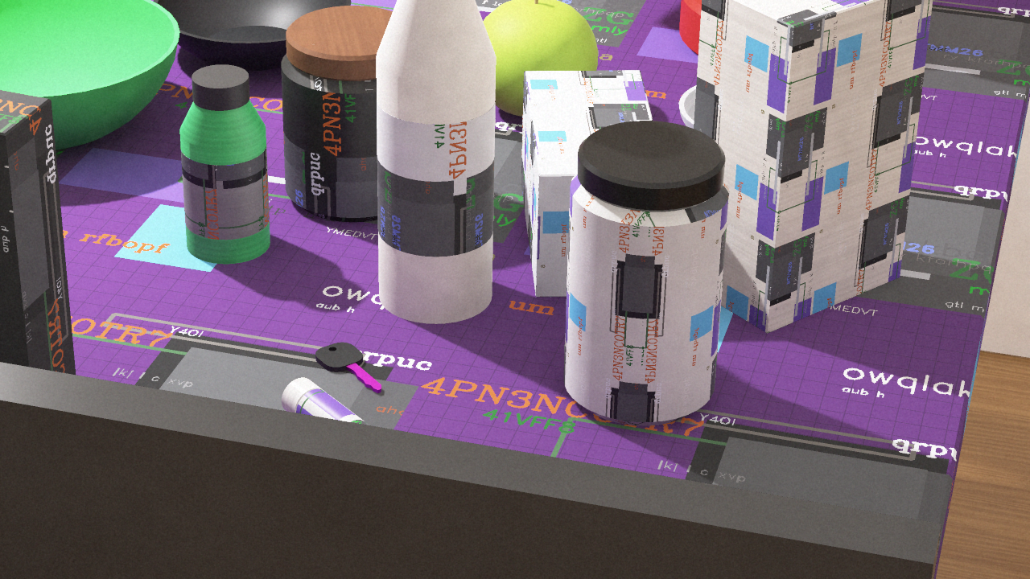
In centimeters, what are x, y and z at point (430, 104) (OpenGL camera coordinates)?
(-4.1, 9.1, -113.1)

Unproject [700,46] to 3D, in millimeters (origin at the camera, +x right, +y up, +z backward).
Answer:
(94, 123, -1164)

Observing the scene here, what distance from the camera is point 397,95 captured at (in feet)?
3.72

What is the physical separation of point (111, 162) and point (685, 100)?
13.51 inches

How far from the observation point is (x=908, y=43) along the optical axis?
1.17 metres

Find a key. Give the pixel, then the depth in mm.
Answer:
[345,361], 1155 mm

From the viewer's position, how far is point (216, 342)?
1.17 meters

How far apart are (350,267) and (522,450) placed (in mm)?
197

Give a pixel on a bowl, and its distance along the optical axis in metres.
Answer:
[240, 27], 1.509 metres

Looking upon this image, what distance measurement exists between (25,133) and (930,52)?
71.1cm

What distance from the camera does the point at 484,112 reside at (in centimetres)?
114.7

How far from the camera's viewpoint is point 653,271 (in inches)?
41.91

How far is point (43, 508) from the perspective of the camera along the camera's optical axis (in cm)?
71.8

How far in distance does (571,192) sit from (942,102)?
439 mm

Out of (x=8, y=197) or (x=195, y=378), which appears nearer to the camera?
(x=8, y=197)

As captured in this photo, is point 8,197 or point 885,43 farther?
point 885,43

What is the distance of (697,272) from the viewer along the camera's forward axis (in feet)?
3.52

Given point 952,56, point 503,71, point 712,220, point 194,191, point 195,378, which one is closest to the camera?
point 712,220

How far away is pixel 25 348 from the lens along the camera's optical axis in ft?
3.38
